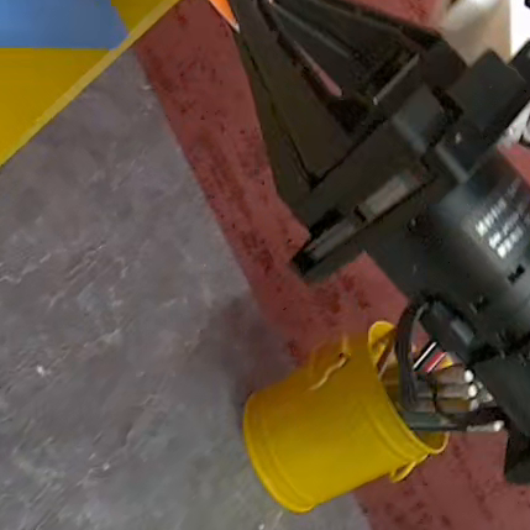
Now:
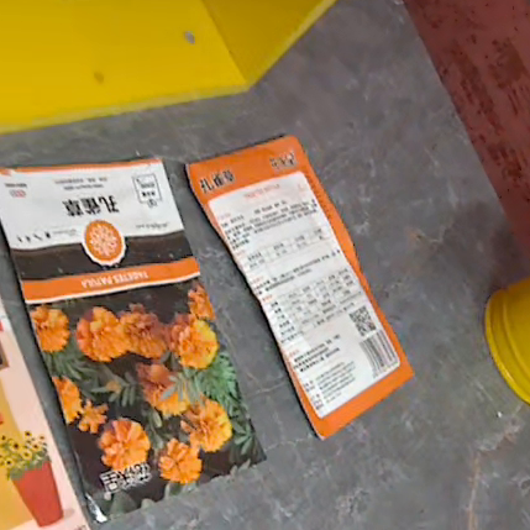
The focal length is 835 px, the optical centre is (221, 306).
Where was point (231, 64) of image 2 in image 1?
out of view
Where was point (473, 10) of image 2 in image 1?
[221, 98]
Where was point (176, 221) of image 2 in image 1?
out of view
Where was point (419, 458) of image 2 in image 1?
out of view
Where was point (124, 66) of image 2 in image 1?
out of view
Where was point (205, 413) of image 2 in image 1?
out of view
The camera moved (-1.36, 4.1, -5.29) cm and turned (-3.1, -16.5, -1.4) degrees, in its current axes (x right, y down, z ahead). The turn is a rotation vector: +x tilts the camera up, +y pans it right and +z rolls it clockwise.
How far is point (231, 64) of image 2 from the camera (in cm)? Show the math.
Match in image 1: out of view, so can't triangulate
Depth ~ 55.7 cm
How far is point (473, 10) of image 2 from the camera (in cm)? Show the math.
Match in image 1: (221, 98)
Lens distortion: small, but non-square pixels can throw off triangulation
Depth ~ 77.7 cm
